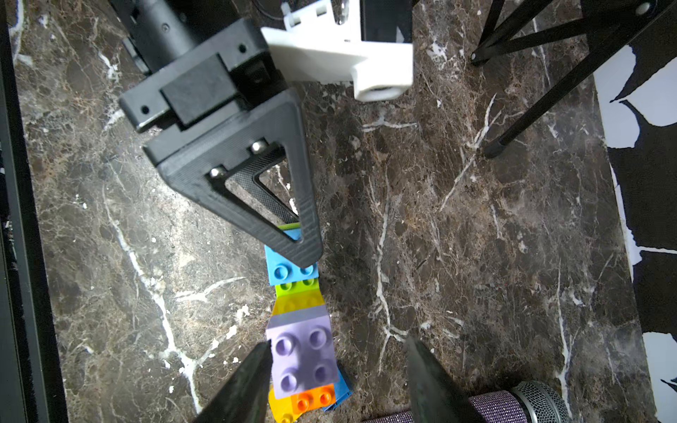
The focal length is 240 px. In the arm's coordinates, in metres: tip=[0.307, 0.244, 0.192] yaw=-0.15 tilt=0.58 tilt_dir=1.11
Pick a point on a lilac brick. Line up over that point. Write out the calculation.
Lilac brick: pixel (304, 351)
Where the gripper would land: (326, 327)
Offset right in the picture ≈ -0.011 m
Offset up in the picture ≈ -0.011 m
Picture right, in the arm's axes = (cos(yaw), sin(yaw)) = (cos(-0.15), sin(-0.15)) = (0.989, -0.149)
Picture up, in the arm's axes = (-sin(yaw), cos(yaw)) = (0.149, 0.989)
Move = offset right × picture right + offset up × picture up = -0.011 × (0.989, -0.149) + (-0.011) × (0.149, 0.989) = (-0.013, -0.009) m
New position = tip + move = (0.307, 0.244) + (-0.013, -0.009) = (0.294, 0.235) m
Length of the move = √((-0.013)² + (-0.009)²) = 0.016 m
Lined up to begin with (within 0.02 m)? 0.016 < 0.02, so yes
